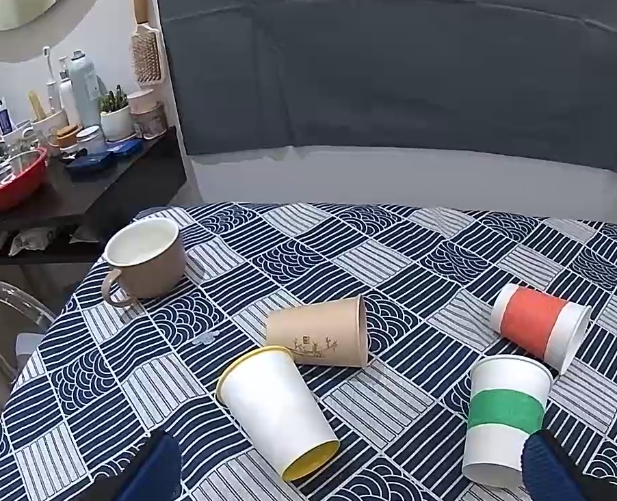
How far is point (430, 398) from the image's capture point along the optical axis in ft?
1.151

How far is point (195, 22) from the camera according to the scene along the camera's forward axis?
710 millimetres

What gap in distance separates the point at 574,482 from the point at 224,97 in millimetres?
846

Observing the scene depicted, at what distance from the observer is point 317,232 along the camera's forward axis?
58.6 cm

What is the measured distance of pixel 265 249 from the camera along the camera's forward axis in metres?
0.561

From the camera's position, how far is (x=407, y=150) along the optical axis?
31.65 inches

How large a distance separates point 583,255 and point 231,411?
50.7cm

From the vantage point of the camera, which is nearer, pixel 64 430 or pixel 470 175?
pixel 64 430

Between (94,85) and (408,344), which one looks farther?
(94,85)

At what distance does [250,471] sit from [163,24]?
796mm

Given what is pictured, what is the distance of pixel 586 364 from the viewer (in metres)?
0.358

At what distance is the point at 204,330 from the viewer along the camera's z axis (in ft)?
1.469

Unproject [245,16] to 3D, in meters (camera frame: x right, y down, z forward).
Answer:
(-0.124, -0.440, 0.693)

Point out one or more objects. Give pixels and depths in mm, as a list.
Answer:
- brown cup (319, 331): 360 mm
- orange-banded cup (538, 324): 346 mm
- beige mug (141, 264): 451 mm
- black shelf (56, 199): 645 mm
- green-banded cup (507, 418): 263 mm

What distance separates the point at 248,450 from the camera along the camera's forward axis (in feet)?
1.055

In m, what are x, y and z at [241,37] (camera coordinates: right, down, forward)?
(-0.132, -0.407, 0.720)

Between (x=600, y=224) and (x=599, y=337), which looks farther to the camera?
(x=600, y=224)

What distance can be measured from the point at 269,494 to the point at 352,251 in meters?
0.330
